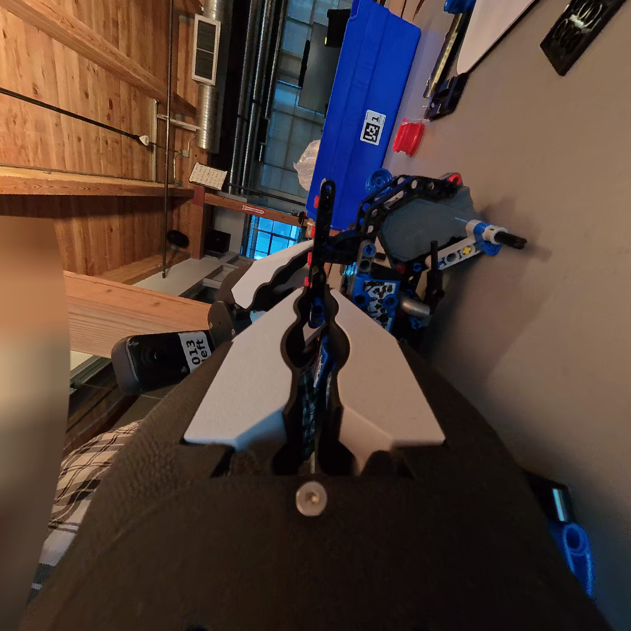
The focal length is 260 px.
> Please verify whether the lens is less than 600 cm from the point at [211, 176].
yes
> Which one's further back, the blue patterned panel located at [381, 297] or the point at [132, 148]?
the point at [132, 148]
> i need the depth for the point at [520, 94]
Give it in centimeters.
about 14.0 cm
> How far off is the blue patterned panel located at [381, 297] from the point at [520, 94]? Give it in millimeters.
about 131 mm
